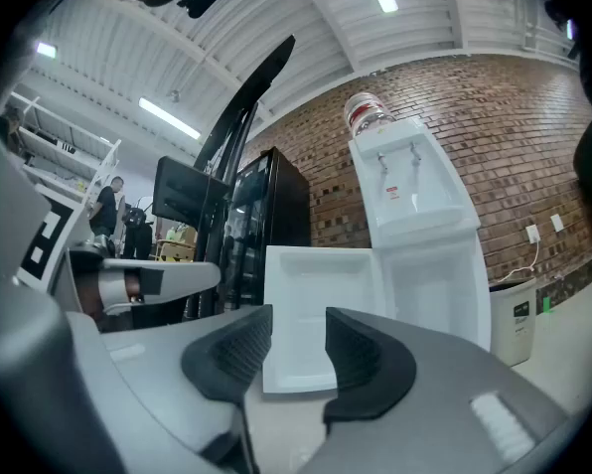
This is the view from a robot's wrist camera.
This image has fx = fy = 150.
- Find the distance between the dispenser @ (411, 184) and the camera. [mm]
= 372
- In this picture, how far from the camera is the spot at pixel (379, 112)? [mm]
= 511
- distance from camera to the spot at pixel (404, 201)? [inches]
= 14.7
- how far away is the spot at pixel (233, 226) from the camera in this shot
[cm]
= 75.8
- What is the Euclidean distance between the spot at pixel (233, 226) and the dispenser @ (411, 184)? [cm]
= 78.6
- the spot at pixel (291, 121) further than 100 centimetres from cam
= yep
